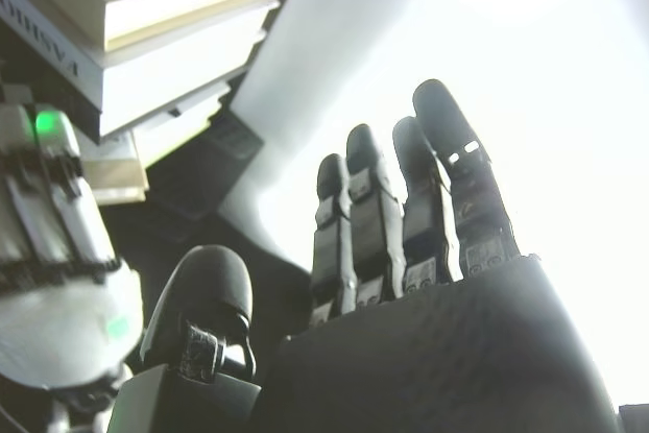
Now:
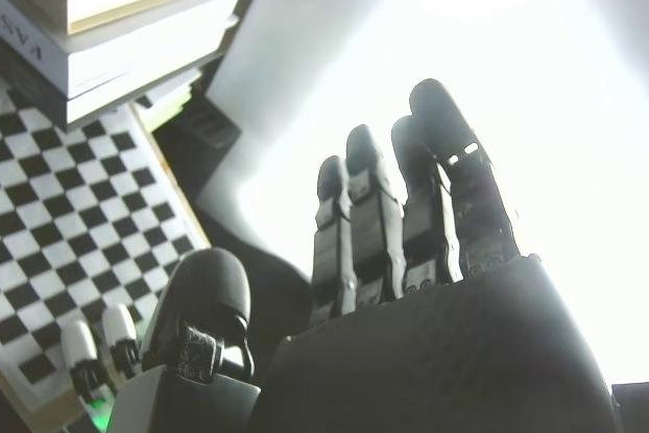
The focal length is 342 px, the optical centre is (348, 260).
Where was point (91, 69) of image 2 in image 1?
[124, 83]
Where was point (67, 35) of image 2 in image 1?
[103, 52]
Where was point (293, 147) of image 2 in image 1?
[314, 158]
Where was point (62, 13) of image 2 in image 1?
[99, 30]
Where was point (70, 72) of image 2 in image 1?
[104, 86]
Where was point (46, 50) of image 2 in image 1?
[82, 66]
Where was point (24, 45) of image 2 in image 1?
[61, 61]
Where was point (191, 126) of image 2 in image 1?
[216, 138]
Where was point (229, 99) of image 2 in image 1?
[252, 112]
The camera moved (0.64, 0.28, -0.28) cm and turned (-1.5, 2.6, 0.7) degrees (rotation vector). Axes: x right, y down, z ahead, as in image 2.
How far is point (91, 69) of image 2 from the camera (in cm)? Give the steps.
Match in image 1: (124, 83)
Lens distortion: small
Without the rotation = (124, 83) rotated by (1.5, -2.6, -0.7) degrees = (95, 69)
Parallax in x = 95 - 91 = 4 px, too small to triangulate
Estimated depth ≈ 21.2 cm
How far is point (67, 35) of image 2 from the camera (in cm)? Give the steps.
Match in image 1: (103, 52)
Lens distortion: too large to triangulate
Estimated depth ≈ 19.3 cm
